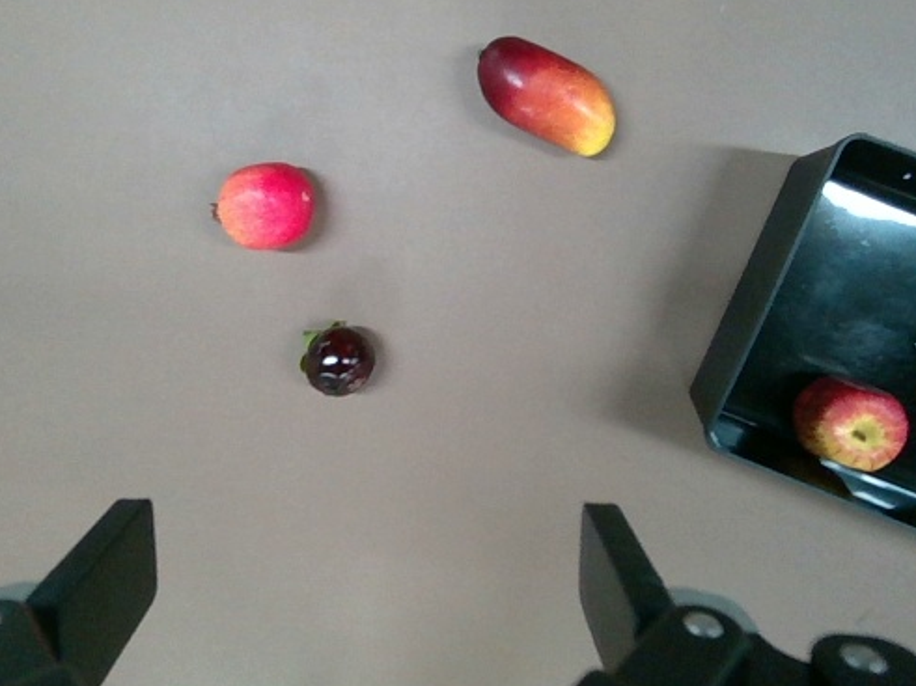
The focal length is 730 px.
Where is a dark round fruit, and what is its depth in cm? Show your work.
Location: (338, 360)
Edge pixels: (305, 374), (372, 345)
Span in the image = sqrt((372 - 305)^2 + (374 - 345)^2) = 73 px
Real span: about 6.1 cm
Distance from the camera = focal length * real span / span in the image = 730 * 6.1 / 73 = 61.0 cm
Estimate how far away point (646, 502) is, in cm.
63.0
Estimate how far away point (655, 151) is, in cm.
59.7
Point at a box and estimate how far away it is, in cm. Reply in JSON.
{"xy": [877, 250], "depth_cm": 58.0}
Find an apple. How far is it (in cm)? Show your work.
Location: (851, 425)
Edge pixels: (837, 460), (862, 384)
Span in the image = sqrt((862 - 837)^2 + (460 - 384)^2) = 80 px
Real span: about 6.0 cm
Distance from the camera = focal length * real span / span in the image = 730 * 6.0 / 80 = 54.8 cm
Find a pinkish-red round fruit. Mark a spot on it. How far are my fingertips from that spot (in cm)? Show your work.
Where the fingertips would meet: pixel (367, 540), depth: about 16.4 cm
Pinkish-red round fruit: pixel (263, 207), depth: about 58.2 cm
Forward = object depth - fingertip depth = 58.2 - 16.4 = 41.8 cm
Right of the fingertips: about -10.9 cm
Down from the fingertips: about -11.0 cm
Distance = sqrt(forward^2 + right^2 + down^2) = sqrt(41.8^2 + (-10.9)^2 + (-11.0)^2) = 44.6 cm
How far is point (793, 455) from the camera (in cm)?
57.6
